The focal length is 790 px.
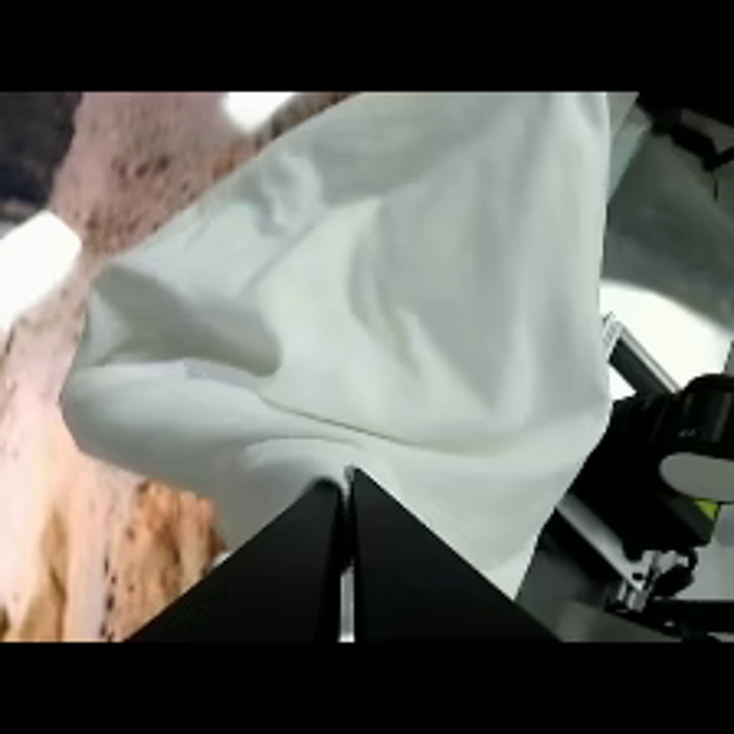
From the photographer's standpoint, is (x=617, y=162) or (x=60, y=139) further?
(x=617, y=162)

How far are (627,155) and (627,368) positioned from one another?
0.308m

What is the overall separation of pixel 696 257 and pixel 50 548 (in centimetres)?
96.7

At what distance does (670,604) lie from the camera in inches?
26.43

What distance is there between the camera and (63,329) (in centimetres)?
50.2

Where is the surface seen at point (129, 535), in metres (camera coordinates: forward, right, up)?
(0.486, -0.131, -0.097)

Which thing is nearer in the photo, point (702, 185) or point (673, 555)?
point (673, 555)

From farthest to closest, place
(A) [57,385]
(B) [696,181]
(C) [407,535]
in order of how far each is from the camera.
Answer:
(B) [696,181], (A) [57,385], (C) [407,535]

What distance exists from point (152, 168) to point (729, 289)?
74.0 centimetres

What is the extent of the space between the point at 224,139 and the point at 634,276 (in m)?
0.495

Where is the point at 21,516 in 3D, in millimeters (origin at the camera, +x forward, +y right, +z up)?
(455, -185, -79)

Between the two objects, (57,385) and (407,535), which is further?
(57,385)

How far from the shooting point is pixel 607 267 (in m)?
0.852

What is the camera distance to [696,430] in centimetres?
58.0

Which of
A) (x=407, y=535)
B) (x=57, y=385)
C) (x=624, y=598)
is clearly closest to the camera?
(x=407, y=535)

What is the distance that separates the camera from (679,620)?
65.5 cm

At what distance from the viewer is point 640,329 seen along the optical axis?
0.848 m

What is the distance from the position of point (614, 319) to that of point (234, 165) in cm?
42.1

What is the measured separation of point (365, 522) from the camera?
143mm

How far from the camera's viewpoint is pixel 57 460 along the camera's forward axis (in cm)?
47.6

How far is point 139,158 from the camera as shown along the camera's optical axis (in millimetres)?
564

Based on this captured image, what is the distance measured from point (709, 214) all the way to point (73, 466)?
86.8 centimetres

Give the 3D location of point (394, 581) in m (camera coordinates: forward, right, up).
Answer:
(0.123, 0.008, -0.032)
